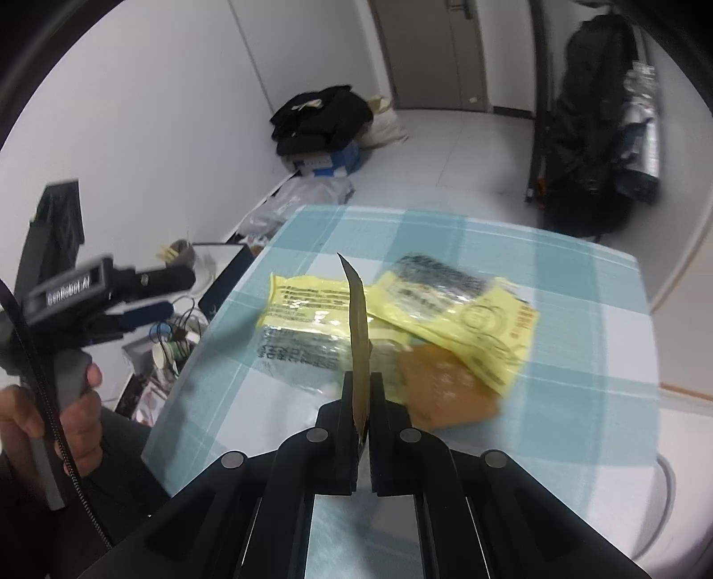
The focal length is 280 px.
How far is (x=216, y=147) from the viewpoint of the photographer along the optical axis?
852 millimetres

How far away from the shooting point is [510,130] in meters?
1.391

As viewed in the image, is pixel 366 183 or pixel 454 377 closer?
pixel 454 377

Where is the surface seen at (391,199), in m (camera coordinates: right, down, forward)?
(0.118, -0.458, 1.081)

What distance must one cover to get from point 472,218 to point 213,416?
326mm

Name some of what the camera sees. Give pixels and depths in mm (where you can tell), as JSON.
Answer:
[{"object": "brown wrapper", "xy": [358, 329]}, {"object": "yellow wrappers", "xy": [485, 320], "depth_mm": 192}, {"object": "checked counter", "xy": [601, 311]}]

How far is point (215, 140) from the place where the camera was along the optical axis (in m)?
0.835

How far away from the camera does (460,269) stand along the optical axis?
23.9 centimetres

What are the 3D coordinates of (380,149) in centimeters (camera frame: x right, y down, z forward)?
(10.5, -94.5, 143.2)

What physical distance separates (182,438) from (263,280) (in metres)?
0.190

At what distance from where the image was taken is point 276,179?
120.9 cm

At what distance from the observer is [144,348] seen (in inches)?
26.36

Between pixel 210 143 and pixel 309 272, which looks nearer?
pixel 309 272

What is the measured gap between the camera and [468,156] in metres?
1.212

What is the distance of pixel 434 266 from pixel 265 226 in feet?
2.985

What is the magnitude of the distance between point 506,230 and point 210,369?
33.2 centimetres

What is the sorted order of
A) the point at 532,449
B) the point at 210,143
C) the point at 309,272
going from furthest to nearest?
the point at 210,143 > the point at 309,272 > the point at 532,449

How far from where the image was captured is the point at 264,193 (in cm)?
116.3
